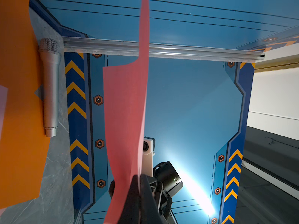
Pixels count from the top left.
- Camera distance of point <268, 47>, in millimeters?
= 622
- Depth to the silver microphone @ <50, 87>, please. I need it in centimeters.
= 29.8
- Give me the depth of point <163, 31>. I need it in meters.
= 0.437
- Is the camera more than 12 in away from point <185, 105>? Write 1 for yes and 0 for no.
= 1
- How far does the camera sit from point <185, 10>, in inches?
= 12.9
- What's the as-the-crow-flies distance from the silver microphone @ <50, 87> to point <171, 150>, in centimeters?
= 58.5
